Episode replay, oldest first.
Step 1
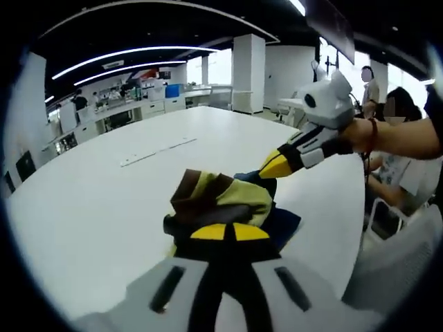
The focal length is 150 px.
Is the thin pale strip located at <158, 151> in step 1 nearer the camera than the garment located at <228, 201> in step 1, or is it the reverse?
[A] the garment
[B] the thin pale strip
A
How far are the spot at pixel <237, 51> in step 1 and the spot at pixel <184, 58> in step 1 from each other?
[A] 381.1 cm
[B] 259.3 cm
A
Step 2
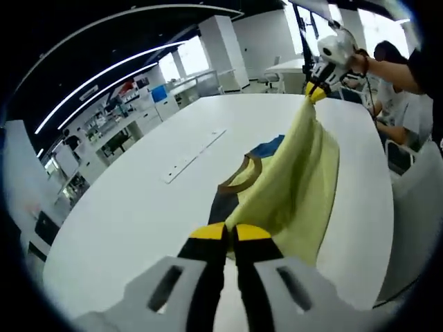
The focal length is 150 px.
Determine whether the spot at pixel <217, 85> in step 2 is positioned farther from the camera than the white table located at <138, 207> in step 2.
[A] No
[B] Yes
B
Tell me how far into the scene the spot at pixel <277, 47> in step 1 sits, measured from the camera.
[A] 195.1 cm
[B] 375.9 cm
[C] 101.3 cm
B
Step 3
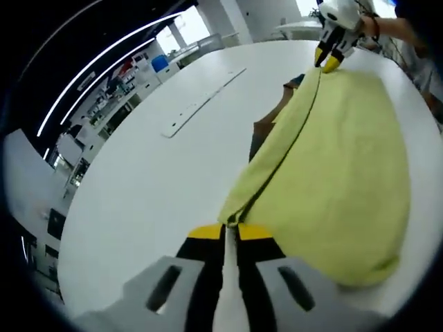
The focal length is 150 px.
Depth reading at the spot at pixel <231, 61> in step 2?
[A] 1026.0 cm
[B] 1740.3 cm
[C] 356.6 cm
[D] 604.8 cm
C
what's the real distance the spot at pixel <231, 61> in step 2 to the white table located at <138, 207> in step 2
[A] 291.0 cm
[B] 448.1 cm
B
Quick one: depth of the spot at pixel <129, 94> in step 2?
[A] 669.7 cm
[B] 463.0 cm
B
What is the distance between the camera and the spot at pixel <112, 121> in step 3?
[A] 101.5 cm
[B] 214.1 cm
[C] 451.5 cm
B
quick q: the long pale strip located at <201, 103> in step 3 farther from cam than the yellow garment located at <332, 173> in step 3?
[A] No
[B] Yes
B
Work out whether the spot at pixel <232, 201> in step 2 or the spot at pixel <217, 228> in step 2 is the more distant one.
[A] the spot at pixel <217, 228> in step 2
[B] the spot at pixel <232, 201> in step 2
B
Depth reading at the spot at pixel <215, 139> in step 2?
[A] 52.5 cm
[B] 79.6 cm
A
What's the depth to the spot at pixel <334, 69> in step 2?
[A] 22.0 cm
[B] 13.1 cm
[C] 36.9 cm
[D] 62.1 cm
A
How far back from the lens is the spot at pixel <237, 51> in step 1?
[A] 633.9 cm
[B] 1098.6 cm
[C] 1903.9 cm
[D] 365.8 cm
D
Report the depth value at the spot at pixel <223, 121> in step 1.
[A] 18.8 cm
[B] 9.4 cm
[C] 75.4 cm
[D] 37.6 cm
C
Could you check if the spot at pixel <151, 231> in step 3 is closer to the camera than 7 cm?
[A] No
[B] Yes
A
